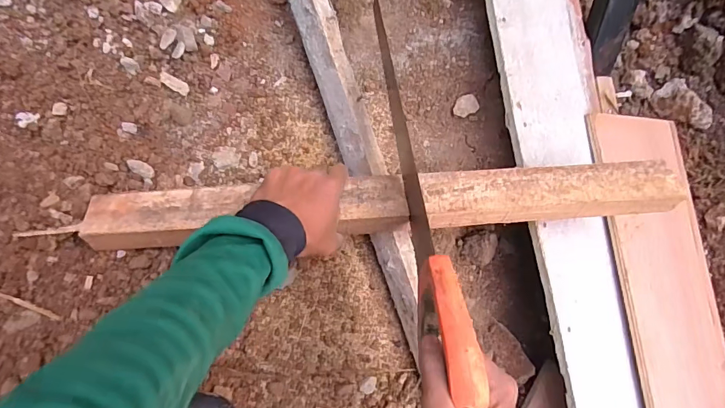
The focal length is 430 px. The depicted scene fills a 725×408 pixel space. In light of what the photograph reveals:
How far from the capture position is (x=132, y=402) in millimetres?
226

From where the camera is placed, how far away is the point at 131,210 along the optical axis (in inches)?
17.78

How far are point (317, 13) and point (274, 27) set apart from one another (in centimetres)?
8.2

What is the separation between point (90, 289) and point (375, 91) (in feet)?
1.356

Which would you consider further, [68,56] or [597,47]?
[597,47]

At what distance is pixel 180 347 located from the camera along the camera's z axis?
0.854 ft

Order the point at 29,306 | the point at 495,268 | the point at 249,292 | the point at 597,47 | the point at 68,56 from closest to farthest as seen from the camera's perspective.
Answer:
the point at 249,292 < the point at 29,306 < the point at 68,56 < the point at 495,268 < the point at 597,47

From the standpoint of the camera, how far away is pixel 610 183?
19.99 inches

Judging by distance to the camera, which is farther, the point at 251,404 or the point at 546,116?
the point at 546,116

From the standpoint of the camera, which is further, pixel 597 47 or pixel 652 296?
pixel 597 47

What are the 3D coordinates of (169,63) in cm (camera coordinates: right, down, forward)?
(-23.9, -17.4, 52.6)

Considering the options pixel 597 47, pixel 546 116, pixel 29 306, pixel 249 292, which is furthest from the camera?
pixel 597 47

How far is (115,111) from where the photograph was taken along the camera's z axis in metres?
0.505

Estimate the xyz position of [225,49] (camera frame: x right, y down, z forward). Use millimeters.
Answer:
(-177, -199, 550)

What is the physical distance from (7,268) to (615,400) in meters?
0.741

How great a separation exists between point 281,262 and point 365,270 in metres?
0.204

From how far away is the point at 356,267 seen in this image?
21.85 inches

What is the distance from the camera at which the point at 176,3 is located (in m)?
0.539

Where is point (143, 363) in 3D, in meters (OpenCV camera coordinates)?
(-0.122, 0.088, 0.236)

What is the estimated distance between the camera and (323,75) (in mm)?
530

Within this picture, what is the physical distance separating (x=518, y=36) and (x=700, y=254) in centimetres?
56.1

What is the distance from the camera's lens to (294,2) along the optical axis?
0.531 meters

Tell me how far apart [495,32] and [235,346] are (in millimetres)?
509
